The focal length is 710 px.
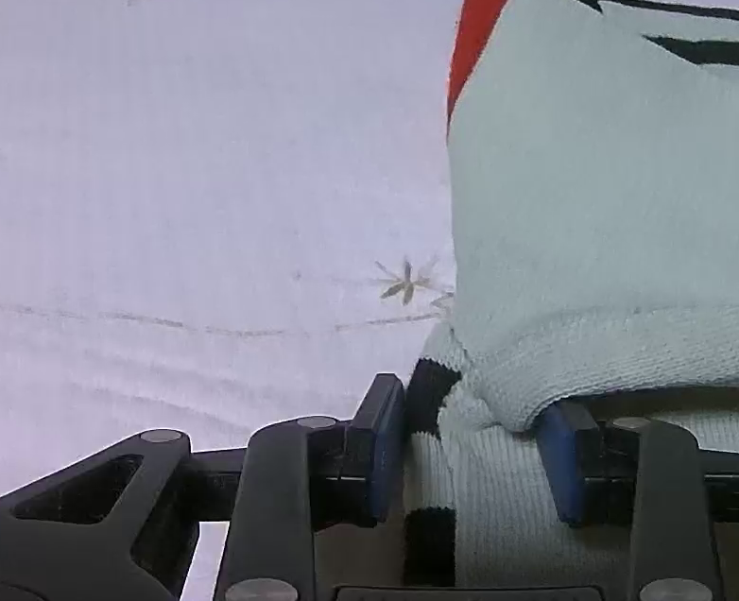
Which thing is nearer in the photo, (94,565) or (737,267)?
(94,565)

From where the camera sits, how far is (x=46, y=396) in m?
0.17

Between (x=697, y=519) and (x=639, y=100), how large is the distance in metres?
0.19

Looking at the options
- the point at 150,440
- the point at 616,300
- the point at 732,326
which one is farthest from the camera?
the point at 616,300

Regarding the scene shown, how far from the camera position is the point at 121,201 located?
8.66 inches

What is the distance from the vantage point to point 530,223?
0.639 ft

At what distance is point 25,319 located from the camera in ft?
0.63

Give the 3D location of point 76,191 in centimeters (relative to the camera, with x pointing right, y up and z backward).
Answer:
(-10.2, 3.5, -22.6)

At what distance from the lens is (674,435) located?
9.6 centimetres

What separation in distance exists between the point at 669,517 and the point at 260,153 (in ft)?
0.61

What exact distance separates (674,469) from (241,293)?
131 mm

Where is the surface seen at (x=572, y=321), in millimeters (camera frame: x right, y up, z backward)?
(45, -5, -152)

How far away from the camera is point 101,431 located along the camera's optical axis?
16.5cm

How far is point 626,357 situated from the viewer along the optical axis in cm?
14.1

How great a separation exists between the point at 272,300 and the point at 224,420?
0.04 metres

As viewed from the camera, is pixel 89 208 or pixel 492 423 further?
pixel 89 208

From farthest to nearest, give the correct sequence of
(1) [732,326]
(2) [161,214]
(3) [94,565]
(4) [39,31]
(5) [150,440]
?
(4) [39,31] > (2) [161,214] > (1) [732,326] > (5) [150,440] > (3) [94,565]

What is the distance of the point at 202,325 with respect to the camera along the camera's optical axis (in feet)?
0.60

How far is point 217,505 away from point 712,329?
0.350 feet

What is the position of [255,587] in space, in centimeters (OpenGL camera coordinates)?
(-1.2, -3.0, -6.9)

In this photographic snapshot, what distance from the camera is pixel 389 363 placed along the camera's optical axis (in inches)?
6.86

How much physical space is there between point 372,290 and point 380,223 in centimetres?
2.5

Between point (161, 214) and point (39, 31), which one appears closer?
point (161, 214)
